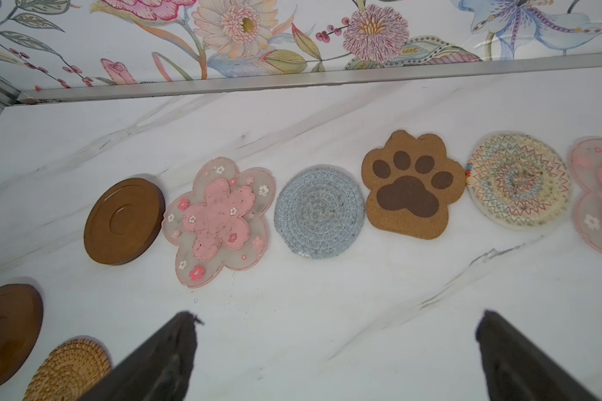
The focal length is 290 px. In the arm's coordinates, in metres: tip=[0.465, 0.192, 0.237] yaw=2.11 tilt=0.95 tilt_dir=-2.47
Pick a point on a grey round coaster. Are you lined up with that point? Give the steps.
Grey round coaster: pixel (320, 204)
Spot straight below the gripper: (372, 323)
Offset right in the picture ≈ -0.055 m
Offset up in the picture ≈ 0.119 m
Picture right, in the arm's axes = (cos(yaw), sin(yaw)) = (cos(2.11), sin(2.11)) = (-0.513, 0.858)
Picture up, in the arm's axes = (-sin(yaw), cos(yaw)) = (-0.858, -0.513)
Move = offset right × picture right + offset up × picture up = -0.055 × (-0.513, 0.858) + 0.119 × (-0.858, -0.513) = (-0.074, -0.108) m
Goal = tip + move = (0.465, 0.192) + (-0.074, -0.108) = (0.391, 0.084) m
Length of the move = √((-0.074)² + (-0.108)²) = 0.131 m
Lined up (within 0.02 m)? 0.131 ≥ 0.02, so no
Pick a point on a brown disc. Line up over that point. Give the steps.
Brown disc: pixel (123, 225)
Spot straight below the gripper: (372, 323)
Offset right in the picture ≈ -0.320 m
Offset up in the picture ≈ 0.109 m
Picture right, in the arm's axes = (cos(yaw), sin(yaw)) = (cos(2.11), sin(2.11)) = (-0.513, 0.858)
Picture up, in the arm's axes = (-sin(yaw), cos(yaw)) = (-0.858, -0.513)
Move = offset right × picture right + offset up × picture up = -0.320 × (-0.513, 0.858) + 0.109 × (-0.858, -0.513) = (0.071, -0.330) m
Goal = tip + move = (0.465, 0.192) + (0.071, -0.330) = (0.536, -0.138) m
Length of the move = √(0.071² + (-0.330)²) = 0.338 m
Lined up to begin with (within 0.02 m)? 0.338 ≥ 0.02, so no
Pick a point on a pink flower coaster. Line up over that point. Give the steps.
Pink flower coaster: pixel (214, 224)
Spot straight below the gripper: (372, 323)
Offset right in the picture ≈ -0.192 m
Offset up in the picture ≈ 0.106 m
Picture right, in the arm's axes = (cos(yaw), sin(yaw)) = (cos(2.11), sin(2.11)) = (-0.513, 0.858)
Picture up, in the arm's axes = (-sin(yaw), cos(yaw)) = (-0.858, -0.513)
Move = offset right × picture right + offset up × picture up = -0.192 × (-0.513, 0.858) + 0.106 × (-0.858, -0.513) = (0.008, -0.219) m
Goal = tip + move = (0.465, 0.192) + (0.008, -0.219) = (0.473, -0.027) m
Length of the move = √(0.008² + (-0.219)²) = 0.219 m
Lined up to begin with (within 0.02 m)? 0.219 ≥ 0.02, so no
